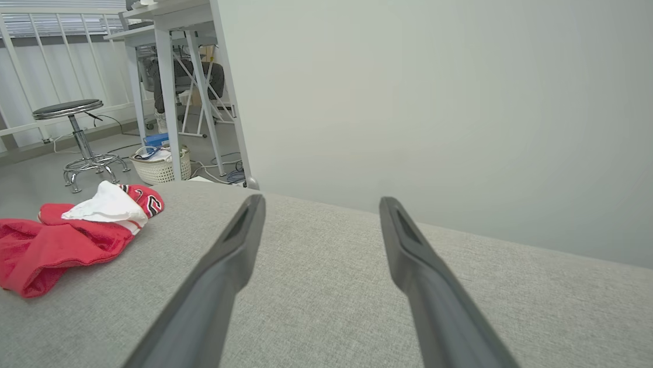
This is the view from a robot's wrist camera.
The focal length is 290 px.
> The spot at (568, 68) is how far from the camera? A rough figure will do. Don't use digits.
forty centimetres
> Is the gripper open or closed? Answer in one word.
Open
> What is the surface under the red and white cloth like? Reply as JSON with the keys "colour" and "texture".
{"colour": "grey", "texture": "fabric-like"}
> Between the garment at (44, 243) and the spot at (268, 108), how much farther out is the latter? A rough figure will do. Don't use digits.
forty-one centimetres
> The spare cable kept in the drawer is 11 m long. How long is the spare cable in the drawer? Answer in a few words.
11 m long
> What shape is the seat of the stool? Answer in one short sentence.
The stool's seat is round.
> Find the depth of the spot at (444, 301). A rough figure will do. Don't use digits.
seven centimetres
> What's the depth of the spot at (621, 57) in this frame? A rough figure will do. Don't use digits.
thirty-seven centimetres
